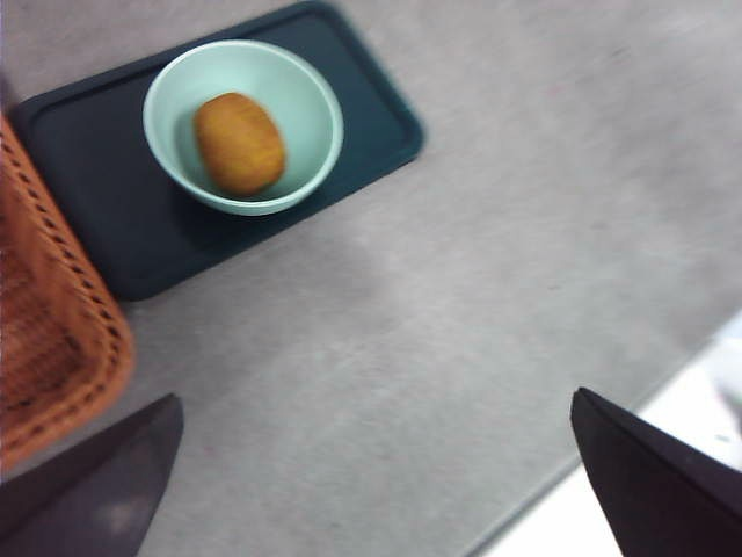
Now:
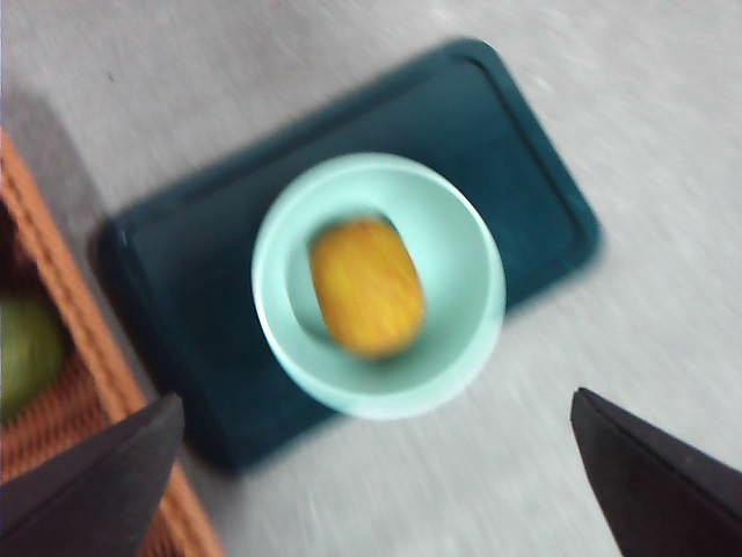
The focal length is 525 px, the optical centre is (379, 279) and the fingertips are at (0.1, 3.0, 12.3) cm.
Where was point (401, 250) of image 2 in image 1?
[267, 114]
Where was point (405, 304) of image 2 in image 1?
[269, 148]
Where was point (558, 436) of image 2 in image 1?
[399, 272]
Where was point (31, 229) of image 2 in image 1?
out of view
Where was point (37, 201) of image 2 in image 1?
out of view
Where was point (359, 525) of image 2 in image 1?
[239, 337]
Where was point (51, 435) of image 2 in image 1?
out of view
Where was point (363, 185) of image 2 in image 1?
[237, 69]
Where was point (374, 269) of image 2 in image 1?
[245, 120]
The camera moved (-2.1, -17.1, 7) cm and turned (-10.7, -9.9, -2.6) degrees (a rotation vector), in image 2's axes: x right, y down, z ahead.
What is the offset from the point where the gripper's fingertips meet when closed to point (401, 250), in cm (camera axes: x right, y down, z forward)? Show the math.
Same point in image 1: (267, 114)
Lens distortion: small
With the camera's turn undone = (267, 114) rotated by (10.7, 9.9, 2.6) degrees = (365, 0)
Disparity in y = 0 - 250 = -250 px
Pixels from centre = 0 - 279 = -279 px
Depth = (focal length * move down - pixels from centre * move ahead) / disparity = (525 * (-17.1) - (-279) * 7) / (-250) = (-8977.5 - (-1953)) / (-250) = -7024.5 / (-250) = 28.1 cm
Right of the camera = (x - centre x) * depth / focal length = (401 - 379) * 28.1 / 525 = 1.2 cm
Down from the camera = (y - centre y) * depth / focal length = (250 - 279) * 28.1 / 525 = -1.6 cm
Offset = (right, down, depth) - fingertips = (1.2, -1.6, 28.1) - (0.1, 3.0, 12.3) = (1.1, -4.6, 15.8) cm
Between the fingers? no
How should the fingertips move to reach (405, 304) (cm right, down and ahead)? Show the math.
Same point in image 1: (269, 148)
Lens distortion: small
With the camera's turn undone = (269, 148) rotated by (10.7, 9.9, 2.6) degrees = (366, 38)
Disparity in y = 38 - 304 = -266 px
Pixels from centre = 38 - 279 = -241 px
Depth = (focal length * move down - pixels from centre * move ahead) / disparity = (525 * (-17.1) - (-241) * 7) / (-266) = (-8977.5 - (-1687)) / (-266) = -7290.5 / (-266) = 27.4 cm
Right of the camera = (x - centre x) * depth / focal length = (405 - 379) * 27.4 / 525 = 1.4 cm
Down from the camera = (y - centre y) * depth / focal length = (304 - 279) * 27.4 / 525 = 1.3 cm
Offset = (right, down, depth) - fingertips = (1.4, 1.3, 27.4) - (0.1, 3.0, 12.3) = (1.3, -1.7, 15.1) cm
Between the fingers? no
